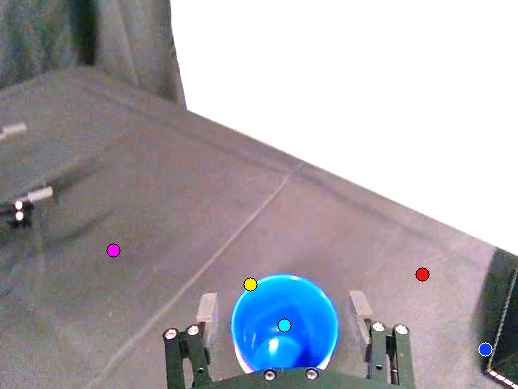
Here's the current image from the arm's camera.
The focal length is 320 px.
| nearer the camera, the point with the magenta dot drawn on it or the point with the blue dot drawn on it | point with the blue dot drawn on it |
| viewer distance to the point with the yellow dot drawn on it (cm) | 32.8 |
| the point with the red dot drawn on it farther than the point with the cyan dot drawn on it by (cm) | 8.5 |
